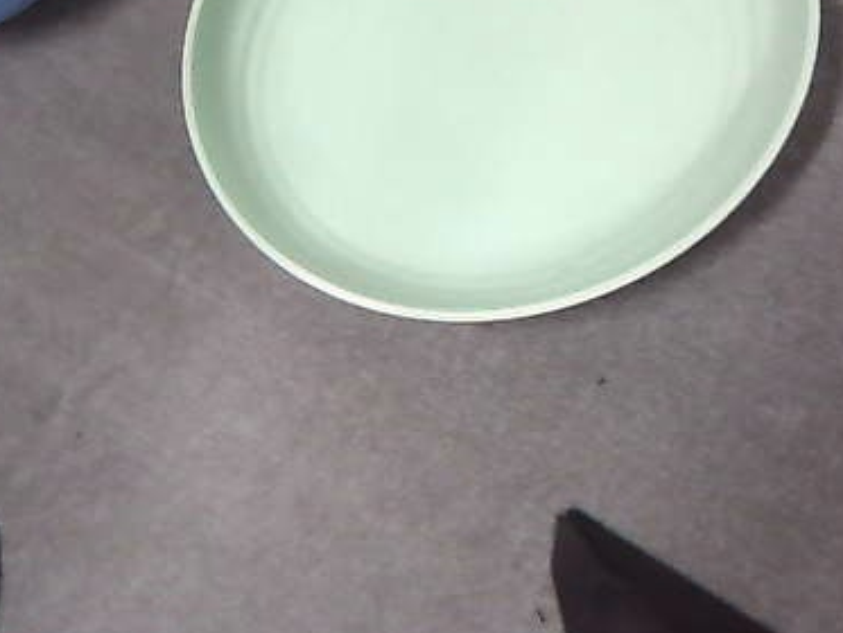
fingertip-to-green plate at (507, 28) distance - 10.9 in
